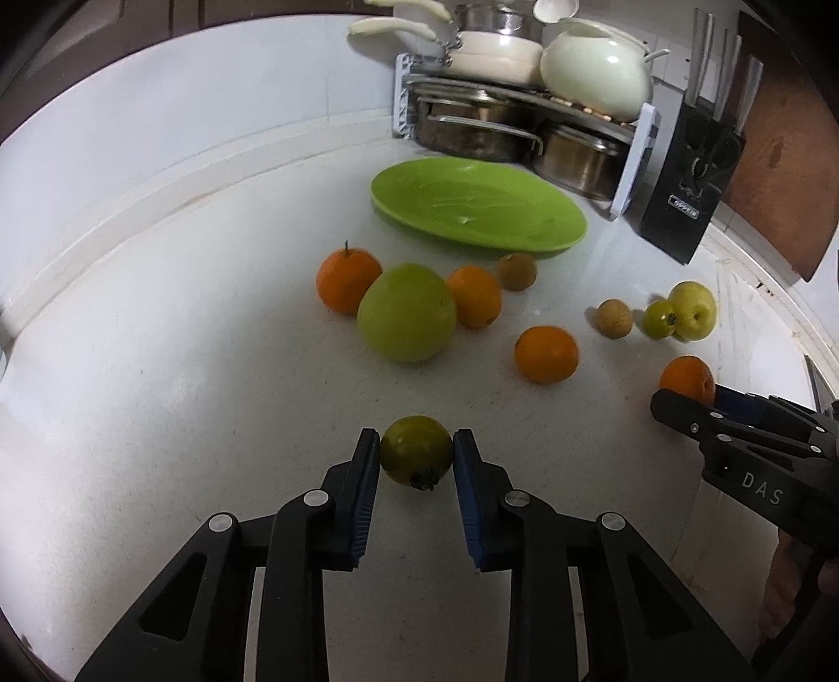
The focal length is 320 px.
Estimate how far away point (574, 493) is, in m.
0.13
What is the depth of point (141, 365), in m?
0.16
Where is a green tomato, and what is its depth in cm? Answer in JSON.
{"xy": [416, 455], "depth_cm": 10.6}
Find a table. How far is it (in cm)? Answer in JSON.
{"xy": [157, 367], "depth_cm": 16.1}
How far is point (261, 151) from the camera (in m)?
0.35
